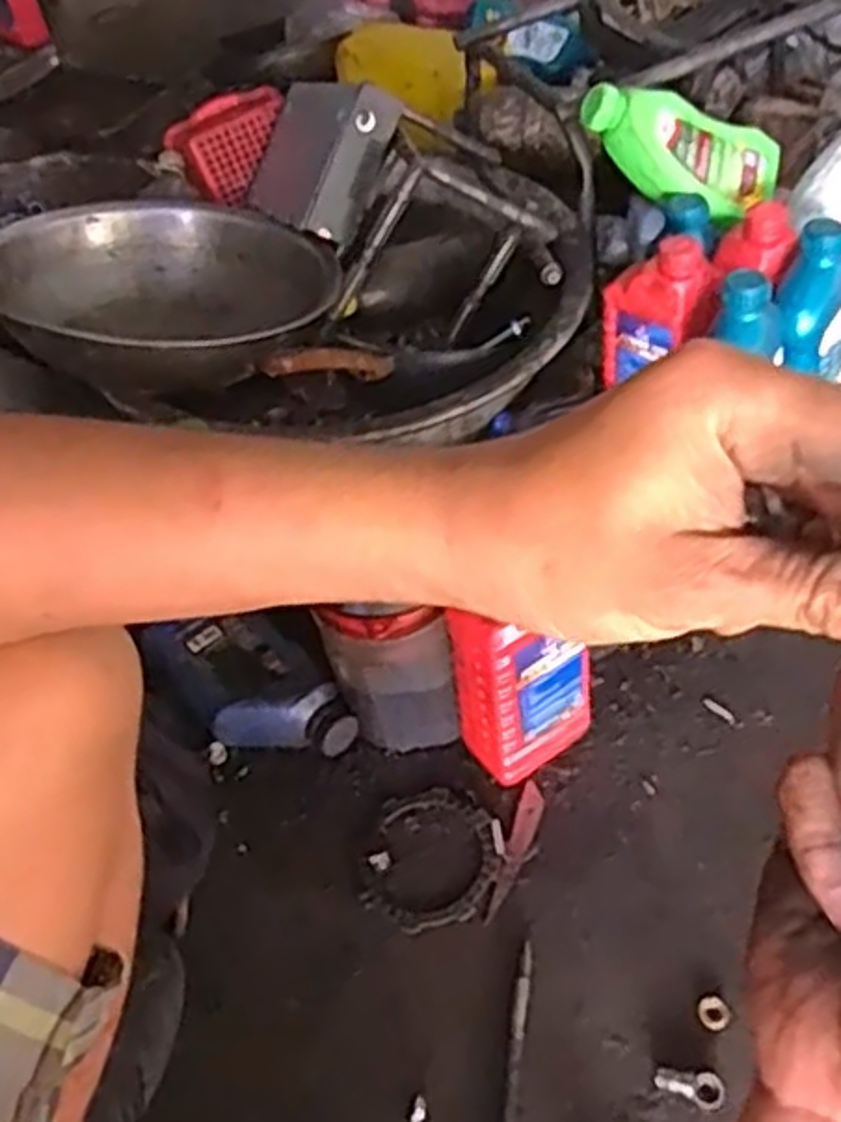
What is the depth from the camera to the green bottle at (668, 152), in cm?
113.5
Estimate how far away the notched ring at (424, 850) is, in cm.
83.5
